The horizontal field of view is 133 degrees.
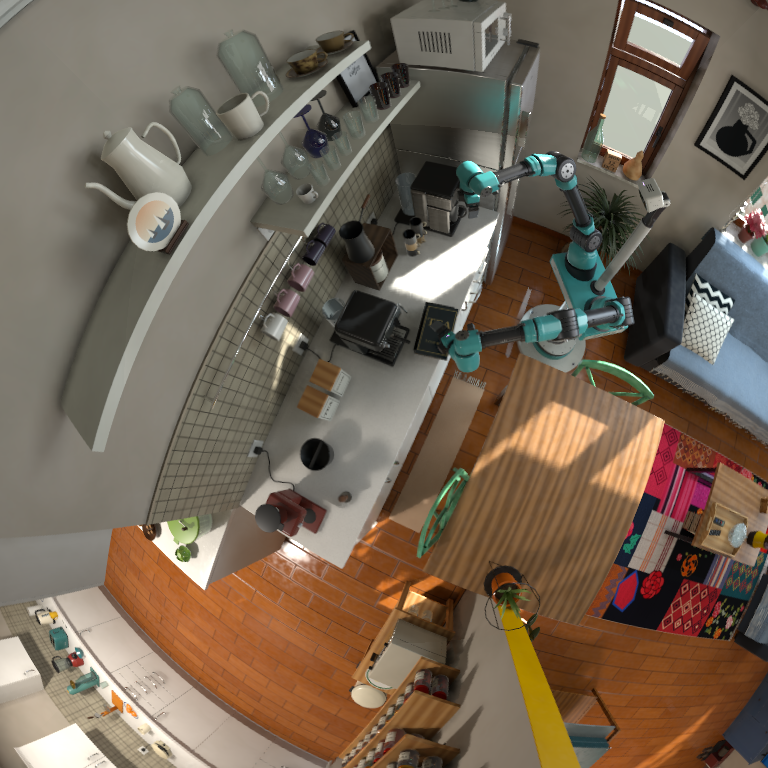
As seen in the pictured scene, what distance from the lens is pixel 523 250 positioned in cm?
239.6

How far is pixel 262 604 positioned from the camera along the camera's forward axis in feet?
7.238

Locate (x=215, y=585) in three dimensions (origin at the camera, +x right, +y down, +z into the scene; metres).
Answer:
(-1.509, 1.805, 2.310)

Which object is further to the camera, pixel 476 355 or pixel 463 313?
pixel 463 313

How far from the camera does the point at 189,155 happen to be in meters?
0.577

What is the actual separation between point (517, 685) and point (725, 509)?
6.703 ft

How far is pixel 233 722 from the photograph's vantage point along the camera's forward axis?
69.53 inches

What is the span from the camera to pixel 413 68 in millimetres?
872

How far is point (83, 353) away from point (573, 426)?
5.801 ft

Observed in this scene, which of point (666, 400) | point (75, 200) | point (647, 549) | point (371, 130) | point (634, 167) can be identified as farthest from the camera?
point (666, 400)

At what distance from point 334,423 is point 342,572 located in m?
1.413

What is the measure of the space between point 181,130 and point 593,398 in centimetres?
182.3

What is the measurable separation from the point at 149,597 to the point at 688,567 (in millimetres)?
5173

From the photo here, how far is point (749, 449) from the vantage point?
5.316 feet

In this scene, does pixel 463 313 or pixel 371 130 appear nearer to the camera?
pixel 371 130

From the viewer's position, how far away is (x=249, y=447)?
1386 mm

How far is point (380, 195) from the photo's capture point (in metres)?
1.539

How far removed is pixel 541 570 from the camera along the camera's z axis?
123.9 centimetres

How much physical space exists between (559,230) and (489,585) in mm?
2597

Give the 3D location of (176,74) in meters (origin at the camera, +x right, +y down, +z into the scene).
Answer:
(-0.470, -0.701, 0.401)

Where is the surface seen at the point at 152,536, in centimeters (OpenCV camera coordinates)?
(-140.6, 92.6, 151.4)

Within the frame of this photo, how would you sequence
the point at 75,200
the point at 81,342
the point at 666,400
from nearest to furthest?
1. the point at 75,200
2. the point at 81,342
3. the point at 666,400

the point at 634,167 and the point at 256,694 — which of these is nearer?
the point at 634,167
